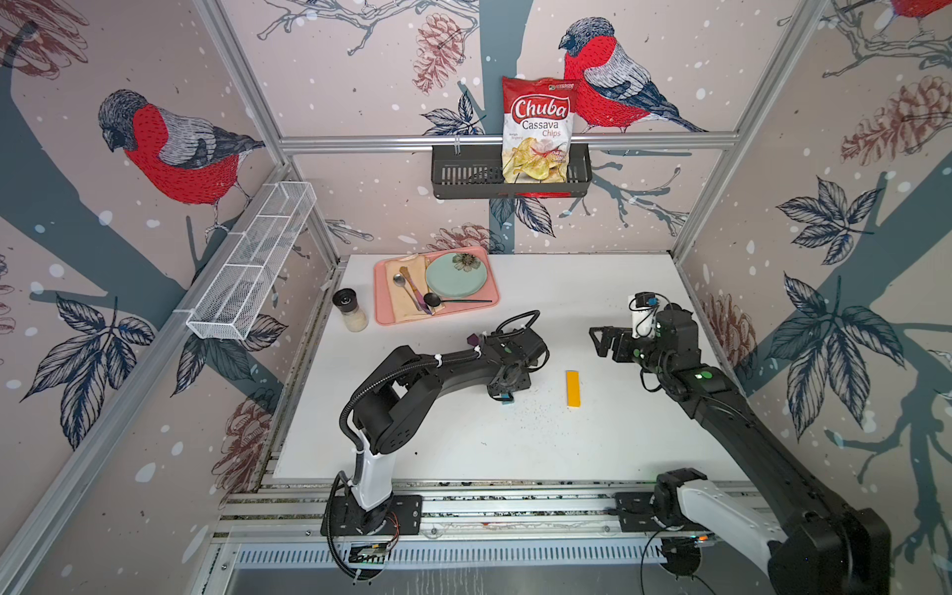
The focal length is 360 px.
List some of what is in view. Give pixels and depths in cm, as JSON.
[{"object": "orange long block", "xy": [574, 381], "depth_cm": 94.2}, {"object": "pink tray", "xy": [489, 293], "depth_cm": 112.2}, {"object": "Chuba cassava chips bag", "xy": [538, 112], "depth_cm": 83.9}, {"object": "silver spoon", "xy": [398, 279], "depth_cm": 114.5}, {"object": "white wire mesh shelf", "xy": [225, 307], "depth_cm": 70.9}, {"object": "black ladle spoon", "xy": [430, 299], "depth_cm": 109.0}]
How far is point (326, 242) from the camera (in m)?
1.195
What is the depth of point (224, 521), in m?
0.753
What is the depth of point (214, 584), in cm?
68.3
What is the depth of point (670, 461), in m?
0.812
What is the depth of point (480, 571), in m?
0.688
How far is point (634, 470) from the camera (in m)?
0.811
